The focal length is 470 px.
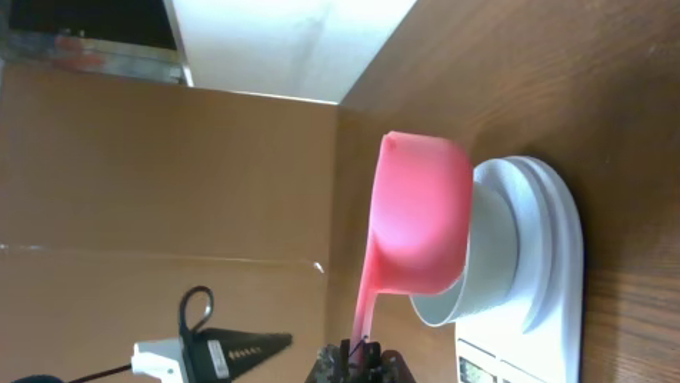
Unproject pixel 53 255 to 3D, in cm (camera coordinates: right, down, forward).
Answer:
(-62.3, 13.9, 104.6)

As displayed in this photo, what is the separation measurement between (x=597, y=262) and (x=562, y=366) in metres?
0.073

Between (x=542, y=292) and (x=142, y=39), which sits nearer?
(x=542, y=292)

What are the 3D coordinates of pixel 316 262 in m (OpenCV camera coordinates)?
(-0.056, 0.176, 1.156)

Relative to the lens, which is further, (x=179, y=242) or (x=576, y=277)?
(x=179, y=242)

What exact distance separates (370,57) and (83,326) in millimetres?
836

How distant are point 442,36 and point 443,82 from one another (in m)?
0.065

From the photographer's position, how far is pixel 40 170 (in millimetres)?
1072

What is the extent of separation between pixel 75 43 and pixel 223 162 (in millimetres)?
441

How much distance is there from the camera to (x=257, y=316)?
3.658 feet

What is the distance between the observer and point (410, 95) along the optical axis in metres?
0.684

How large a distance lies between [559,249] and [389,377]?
0.263 m

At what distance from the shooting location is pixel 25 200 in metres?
1.056

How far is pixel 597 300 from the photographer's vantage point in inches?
11.55

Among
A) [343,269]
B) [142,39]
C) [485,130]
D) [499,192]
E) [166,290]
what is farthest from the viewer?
[142,39]

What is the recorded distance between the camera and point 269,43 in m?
0.899

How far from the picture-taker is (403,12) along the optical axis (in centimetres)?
73.5

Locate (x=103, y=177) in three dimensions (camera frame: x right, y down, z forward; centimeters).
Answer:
(-53.6, -3.0, 108.9)

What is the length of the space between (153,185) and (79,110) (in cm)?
23.8

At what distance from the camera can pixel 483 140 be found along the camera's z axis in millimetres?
461

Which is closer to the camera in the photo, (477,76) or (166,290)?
(477,76)

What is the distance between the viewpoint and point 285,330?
3.687ft

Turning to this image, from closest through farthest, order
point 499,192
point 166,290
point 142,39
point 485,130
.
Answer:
point 499,192 → point 485,130 → point 166,290 → point 142,39
